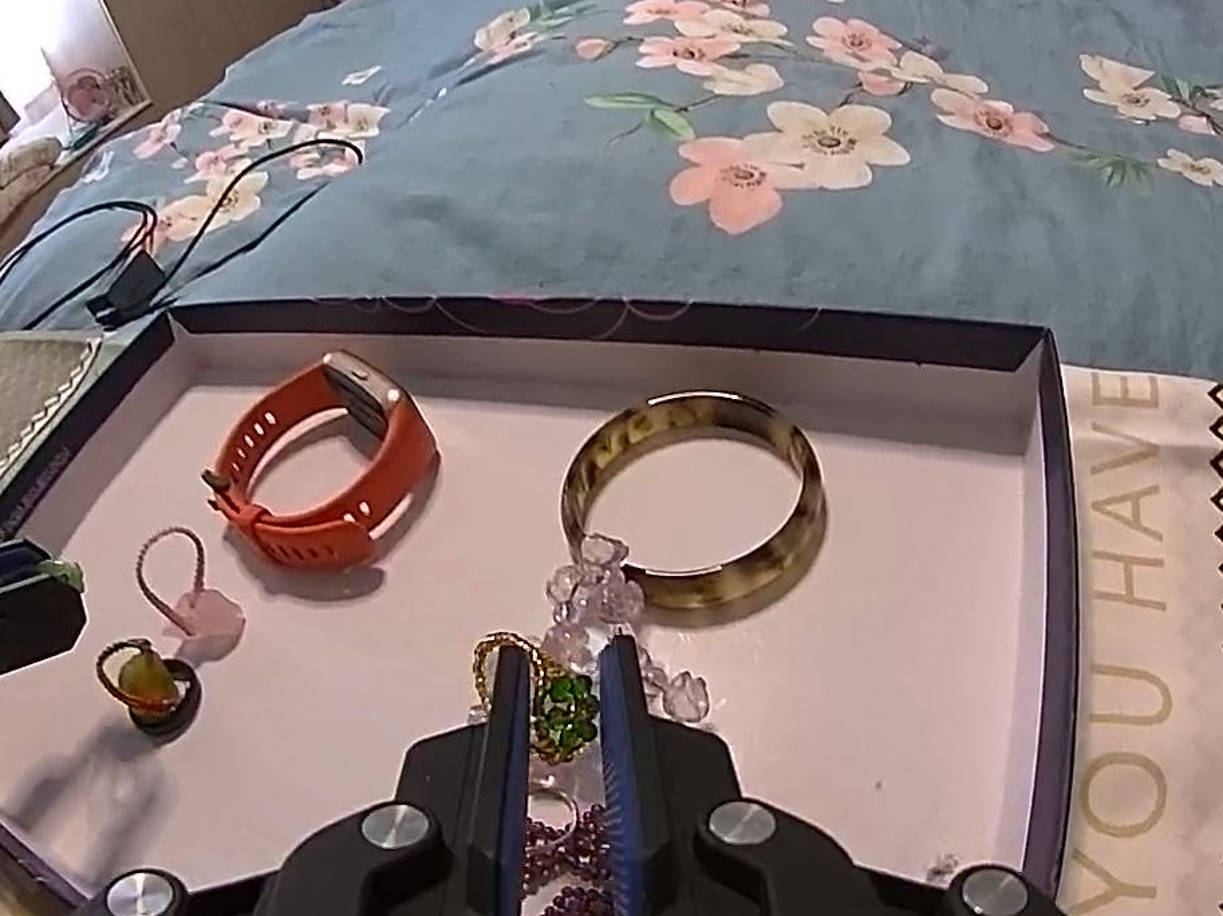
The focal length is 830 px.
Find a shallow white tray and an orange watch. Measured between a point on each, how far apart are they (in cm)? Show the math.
Shallow white tray: at (898, 698), depth ~ 15.0 cm
Orange watch: at (332, 535), depth ~ 20.1 cm
Offset in the image plane ~ 12.8 cm
Depth offset = 20.1 - 15.0 = 5.1 cm
Distance = sqrt(offset in the image plane**2 + depth offset**2) = sqrt(12.8**2 + 5.1**2) = 13.8 cm
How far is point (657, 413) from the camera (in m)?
0.21
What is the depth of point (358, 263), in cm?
46.4
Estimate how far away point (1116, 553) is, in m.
0.15
